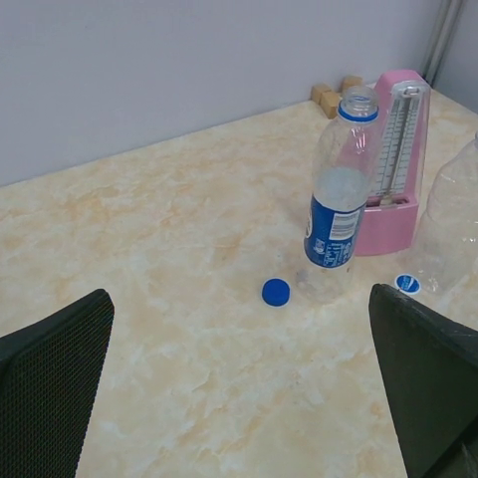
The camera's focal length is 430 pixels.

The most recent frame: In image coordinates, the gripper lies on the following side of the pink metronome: left.
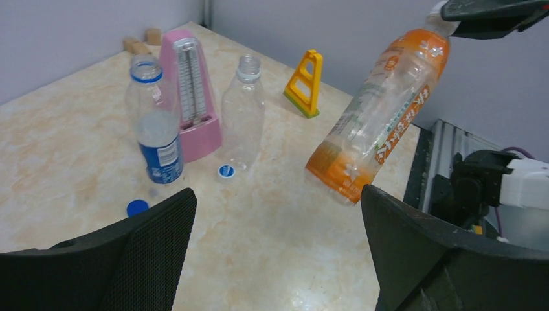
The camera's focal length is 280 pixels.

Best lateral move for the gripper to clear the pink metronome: right.
